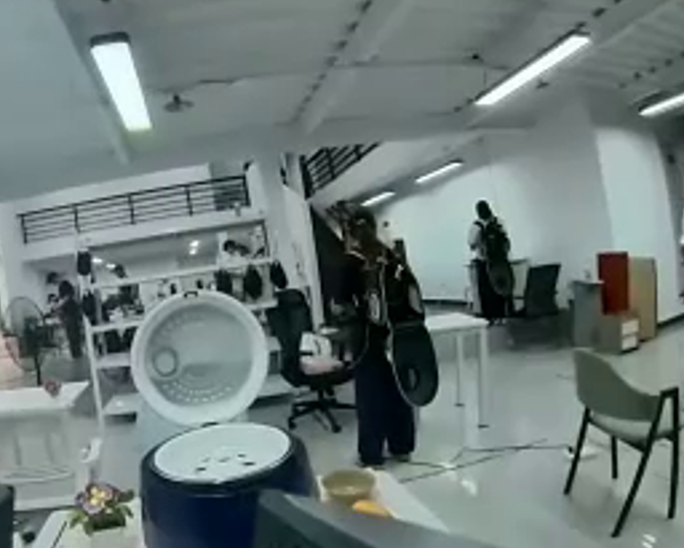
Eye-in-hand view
Operator: i need the depth for the surface at (399, 153)
Use centimetres. Roughly is fine.
Robot: Looks like 529 cm.
Operator: What depth would a depth sensor at the camera report for the surface at (121, 204)? Use centimetres. Roughly is fine.
Robot: The surface at (121, 204) sits about 367 cm away.
Operator: I want to know how far the surface at (375, 482) is from the surface at (17, 108). Use centimetres. Roughly is fine.
Robot: Looks like 328 cm.
Operator: The surface at (351, 4) — depth? Use centimetres. Roughly is fine.
Robot: 258 cm from the camera.
Operator: The surface at (25, 421) is how far from the camera? Use centimetres. Roughly is fine.
Robot: About 127 cm from the camera.
Operator: Find the distance between the surface at (479, 52) and the camera. Use centimetres. Roughly is fine.
Robot: It's about 364 cm away.
